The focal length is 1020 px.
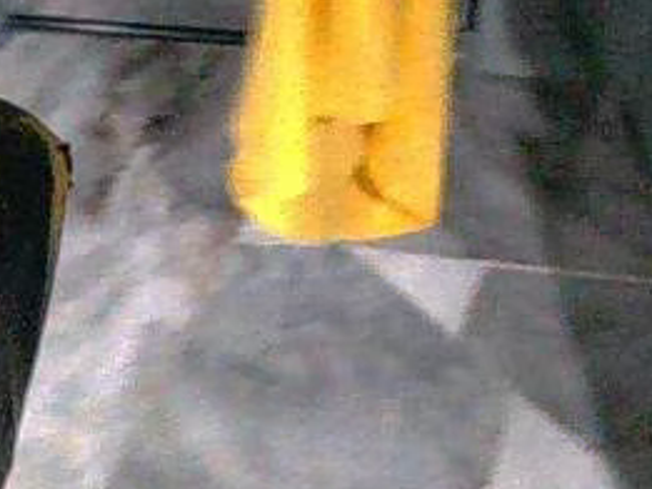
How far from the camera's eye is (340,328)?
0.913m

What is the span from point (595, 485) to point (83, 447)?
0.412m

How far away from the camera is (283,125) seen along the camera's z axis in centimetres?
59.8

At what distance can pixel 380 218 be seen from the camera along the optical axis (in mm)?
742

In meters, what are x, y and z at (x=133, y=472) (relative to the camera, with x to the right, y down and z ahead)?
(-0.154, 0.181, 0.819)

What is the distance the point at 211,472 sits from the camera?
0.823 meters

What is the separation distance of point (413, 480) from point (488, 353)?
0.139 meters

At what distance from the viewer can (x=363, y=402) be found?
870 mm

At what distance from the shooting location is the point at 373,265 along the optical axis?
956mm

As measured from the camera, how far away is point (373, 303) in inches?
36.65

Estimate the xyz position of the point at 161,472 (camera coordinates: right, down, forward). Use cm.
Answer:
(-13.2, 18.1, 82.0)

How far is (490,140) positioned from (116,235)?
1.308 feet

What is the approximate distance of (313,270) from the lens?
0.949m

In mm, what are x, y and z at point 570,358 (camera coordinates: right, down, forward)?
(213, 98, 907)

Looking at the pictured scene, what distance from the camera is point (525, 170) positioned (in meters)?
1.038

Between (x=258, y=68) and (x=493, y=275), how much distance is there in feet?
1.430
